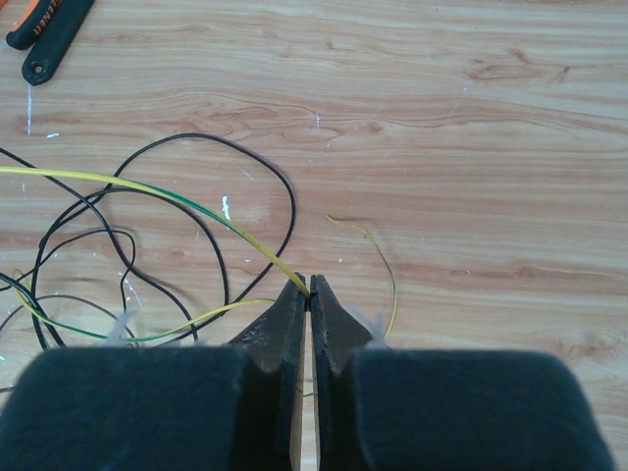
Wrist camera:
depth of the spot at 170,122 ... 12.1 inches
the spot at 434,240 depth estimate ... 11.5 inches
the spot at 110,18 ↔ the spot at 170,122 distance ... 4.4 inches
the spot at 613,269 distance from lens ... 11.3 inches
